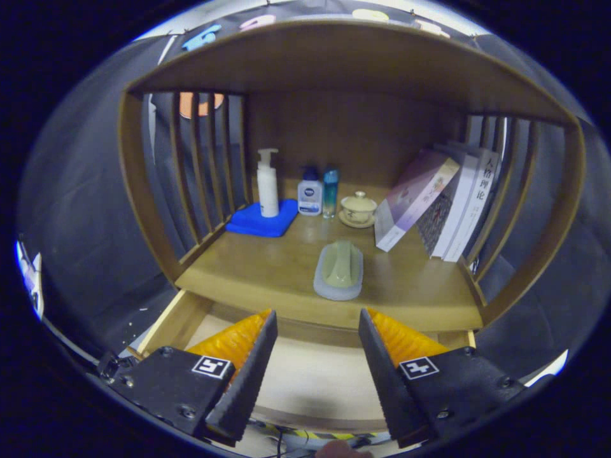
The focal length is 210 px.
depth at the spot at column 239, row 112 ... 40.8 cm
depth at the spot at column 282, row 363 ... 28.1 cm
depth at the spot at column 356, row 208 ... 43.6 cm
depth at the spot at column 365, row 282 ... 31.7 cm
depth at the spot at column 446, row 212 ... 31.1 cm
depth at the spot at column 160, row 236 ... 26.5 cm
